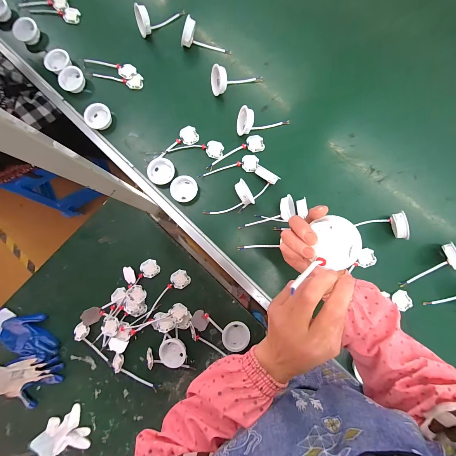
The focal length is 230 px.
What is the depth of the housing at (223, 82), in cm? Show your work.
Endpoints: (213, 93), (261, 77)
Real size ≈ 14.4 cm
Size in pixels = √((261 - 213)² + (93 - 77)²) = 51 px
Depth = focal length × real size / size in pixels = 230 × 14.4 / 51 = 64.9 cm
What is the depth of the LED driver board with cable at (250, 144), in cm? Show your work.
Endpoints: (207, 166), (265, 147)
Real size ≈ 17.2 cm
Size in pixels = √((265 - 207)² + (166 - 147)²) = 61 px
Depth = focal length × real size / size in pixels = 230 × 17.2 / 61 = 64.9 cm
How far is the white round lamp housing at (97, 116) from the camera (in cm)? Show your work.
Endpoints: (83, 116), (111, 116)
Real size ≈ 8.3 cm
Size in pixels = 111 - 83 = 28 px
Depth = focal length × real size / size in pixels = 230 × 8.3 / 28 = 68.2 cm
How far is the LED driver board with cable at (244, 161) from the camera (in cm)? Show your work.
Endpoints: (199, 175), (255, 169)
Real size ≈ 15.5 cm
Size in pixels = √((255 - 199)² + (175 - 169)²) = 56 px
Depth = focal length × real size / size in pixels = 230 × 15.5 / 56 = 63.7 cm
